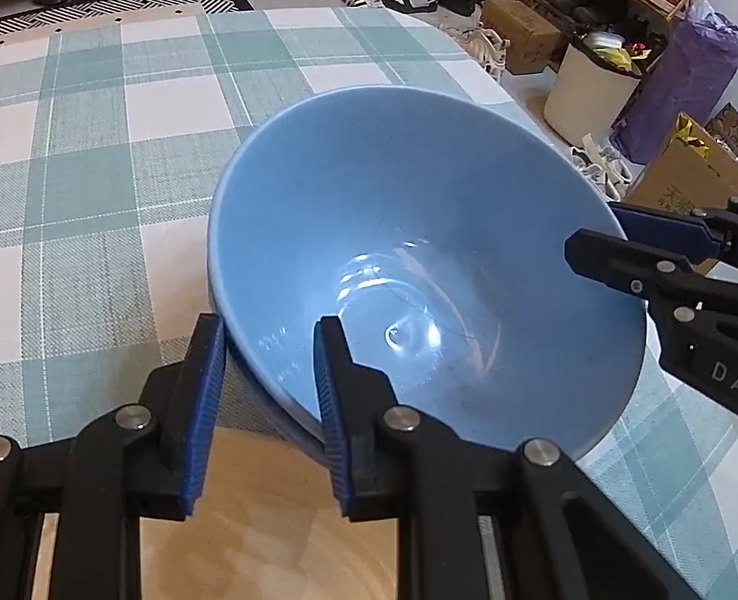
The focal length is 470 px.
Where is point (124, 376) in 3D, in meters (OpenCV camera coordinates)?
(-0.131, 0.048, 0.230)

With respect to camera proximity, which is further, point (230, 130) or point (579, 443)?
point (230, 130)

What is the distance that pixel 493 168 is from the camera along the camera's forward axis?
22.2 cm

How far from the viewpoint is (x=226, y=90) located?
37.2cm

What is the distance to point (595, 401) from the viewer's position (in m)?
0.17

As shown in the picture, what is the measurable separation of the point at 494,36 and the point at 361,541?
1712 mm

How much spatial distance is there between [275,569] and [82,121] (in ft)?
1.17

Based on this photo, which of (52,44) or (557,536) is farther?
(52,44)

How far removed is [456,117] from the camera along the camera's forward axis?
0.695ft

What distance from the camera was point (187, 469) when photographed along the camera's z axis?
0.227 feet

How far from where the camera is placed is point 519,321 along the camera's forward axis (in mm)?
224

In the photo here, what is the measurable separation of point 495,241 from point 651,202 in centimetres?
127.2

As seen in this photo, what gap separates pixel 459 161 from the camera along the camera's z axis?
222mm

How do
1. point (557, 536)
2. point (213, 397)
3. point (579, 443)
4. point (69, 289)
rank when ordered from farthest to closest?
point (69, 289) → point (579, 443) → point (213, 397) → point (557, 536)

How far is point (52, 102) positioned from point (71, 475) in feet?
1.30

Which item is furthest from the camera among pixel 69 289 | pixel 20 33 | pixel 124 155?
pixel 20 33

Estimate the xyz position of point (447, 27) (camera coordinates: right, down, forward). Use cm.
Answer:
(35.3, -103.0, 157.3)

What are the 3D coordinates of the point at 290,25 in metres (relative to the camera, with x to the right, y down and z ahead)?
(-0.082, -0.316, 0.464)

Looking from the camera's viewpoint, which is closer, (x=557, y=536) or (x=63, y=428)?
(x=557, y=536)

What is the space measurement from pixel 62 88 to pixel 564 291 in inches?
16.87

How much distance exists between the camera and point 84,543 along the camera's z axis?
47 mm

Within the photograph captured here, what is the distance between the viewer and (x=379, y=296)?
0.23 meters

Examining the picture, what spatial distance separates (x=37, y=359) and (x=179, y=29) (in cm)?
38.8
